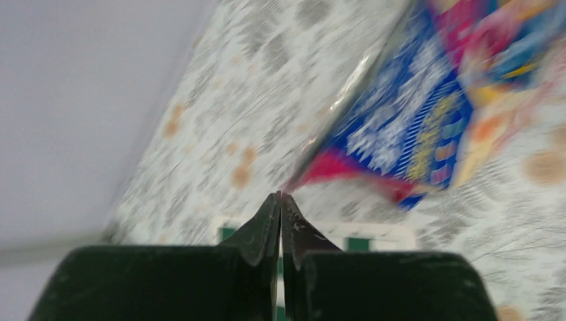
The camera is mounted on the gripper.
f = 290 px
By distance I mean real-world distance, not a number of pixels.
est. distance the spot at (271, 85) to the spot at (164, 51)	22 cm.
farther one between the spot at (164, 51) and the spot at (502, 234)	The spot at (164, 51).
the spot at (159, 56) depth estimate	54 cm.
